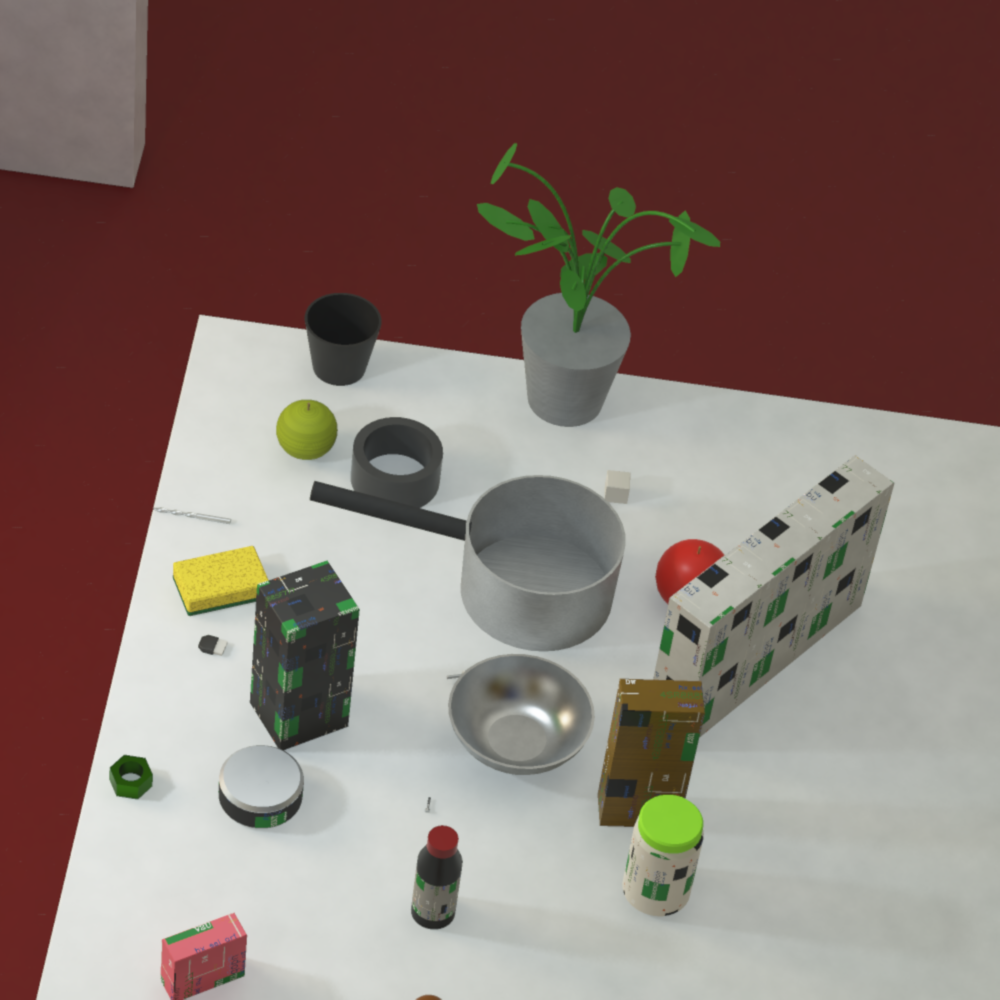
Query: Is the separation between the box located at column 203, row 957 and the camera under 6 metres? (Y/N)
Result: Y
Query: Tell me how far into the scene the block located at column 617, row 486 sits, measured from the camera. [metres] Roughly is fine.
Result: The distance between the lens and the block located at column 617, row 486 is 3.6 metres.
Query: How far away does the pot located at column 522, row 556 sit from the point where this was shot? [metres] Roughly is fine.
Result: The pot located at column 522, row 556 has a depth from the camera of 3.5 metres.
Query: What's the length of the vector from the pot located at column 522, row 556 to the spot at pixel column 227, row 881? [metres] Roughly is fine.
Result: The real-world distance between the pot located at column 522, row 556 and the spot at pixel column 227, row 881 is approximately 0.5 metres.
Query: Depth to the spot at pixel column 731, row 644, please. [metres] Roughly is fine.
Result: The picture puts the spot at pixel column 731, row 644 at a depth of 3.3 metres.
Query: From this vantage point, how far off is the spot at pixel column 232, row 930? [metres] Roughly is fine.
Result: The camera is separated from the spot at pixel column 232, row 930 by 3.1 metres.
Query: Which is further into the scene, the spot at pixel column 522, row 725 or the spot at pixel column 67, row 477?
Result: Between the spot at pixel column 522, row 725 and the spot at pixel column 67, row 477, the more distant from the lens is the spot at pixel column 67, row 477.
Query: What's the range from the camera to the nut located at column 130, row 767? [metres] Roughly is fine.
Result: The depth of the nut located at column 130, row 767 is 3.3 metres.
